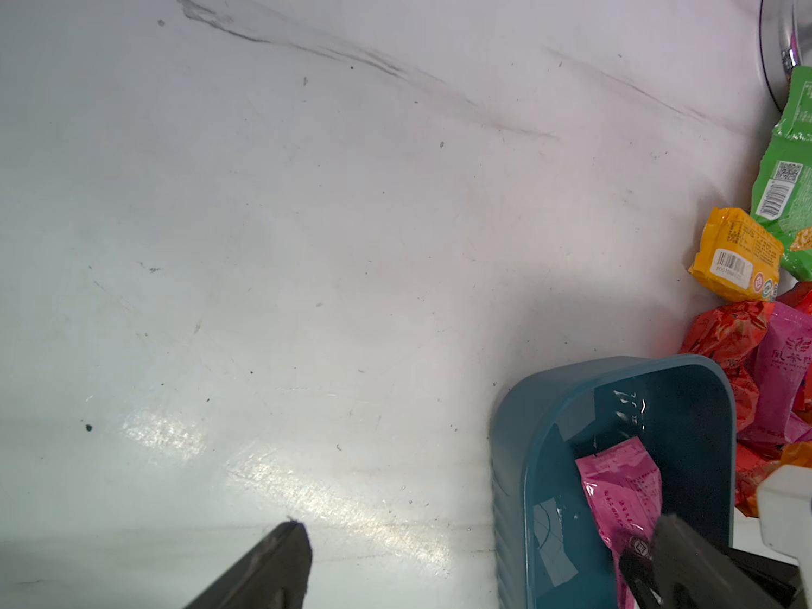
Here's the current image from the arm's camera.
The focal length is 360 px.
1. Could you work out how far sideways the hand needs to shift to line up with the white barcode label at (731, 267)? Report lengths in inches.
8.2 inches right to line up with the white barcode label at (731, 267).
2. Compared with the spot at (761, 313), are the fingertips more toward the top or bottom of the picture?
The fingertips are closer to the bottom edge than the spot at (761, 313).
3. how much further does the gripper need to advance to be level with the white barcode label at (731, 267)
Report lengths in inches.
It's 8.1 inches.
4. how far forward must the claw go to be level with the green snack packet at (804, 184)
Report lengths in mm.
242 millimetres more.
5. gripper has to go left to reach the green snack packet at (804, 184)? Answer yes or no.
No
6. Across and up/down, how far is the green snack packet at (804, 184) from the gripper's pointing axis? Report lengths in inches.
The in-plane displacement from the gripper axis to the green snack packet at (804, 184) amounts to 10.8 inches right and 2.0 inches up.
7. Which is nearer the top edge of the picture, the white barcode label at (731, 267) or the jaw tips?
The white barcode label at (731, 267) is nearer the top of the picture than the jaw tips.
